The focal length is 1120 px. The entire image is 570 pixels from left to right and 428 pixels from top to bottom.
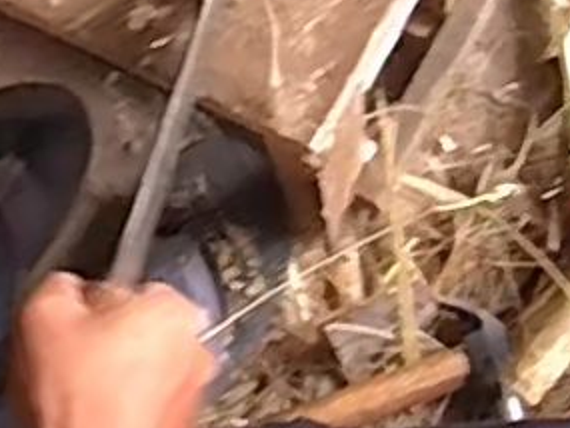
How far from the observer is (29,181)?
2.433ft

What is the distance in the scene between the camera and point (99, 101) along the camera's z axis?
80.5cm

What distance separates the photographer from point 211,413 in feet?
2.486

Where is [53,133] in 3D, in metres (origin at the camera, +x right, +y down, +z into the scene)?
(-0.148, -0.054, 0.754)

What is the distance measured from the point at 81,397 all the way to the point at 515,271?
0.372 metres

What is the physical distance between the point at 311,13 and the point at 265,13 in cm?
2.4

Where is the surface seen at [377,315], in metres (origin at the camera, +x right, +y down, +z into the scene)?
(0.060, 0.065, 0.734)

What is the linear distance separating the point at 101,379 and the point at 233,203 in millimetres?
289

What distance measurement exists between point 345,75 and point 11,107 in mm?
302

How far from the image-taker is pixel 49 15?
0.576 metres

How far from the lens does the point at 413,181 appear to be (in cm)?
75.3

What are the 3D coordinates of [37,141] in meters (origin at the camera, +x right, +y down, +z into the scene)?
(-0.158, -0.048, 0.755)

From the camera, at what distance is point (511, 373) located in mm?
694

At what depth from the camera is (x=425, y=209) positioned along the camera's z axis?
2.507 feet

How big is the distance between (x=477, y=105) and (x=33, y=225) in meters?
0.305

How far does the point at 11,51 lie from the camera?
2.703 feet

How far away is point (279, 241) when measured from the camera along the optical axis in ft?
2.431

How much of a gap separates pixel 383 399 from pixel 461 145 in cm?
18.1
